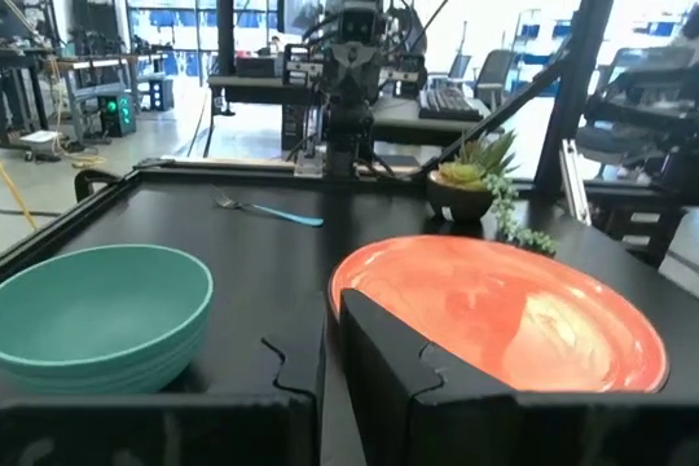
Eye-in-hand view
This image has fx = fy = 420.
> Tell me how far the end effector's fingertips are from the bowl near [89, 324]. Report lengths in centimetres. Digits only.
29.5
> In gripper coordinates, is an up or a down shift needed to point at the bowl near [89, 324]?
down
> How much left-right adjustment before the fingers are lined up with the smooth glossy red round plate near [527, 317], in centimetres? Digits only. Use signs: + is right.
19.5
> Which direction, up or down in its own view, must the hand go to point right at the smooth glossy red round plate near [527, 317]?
down
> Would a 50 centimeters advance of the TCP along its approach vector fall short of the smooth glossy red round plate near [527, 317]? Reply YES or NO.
NO.
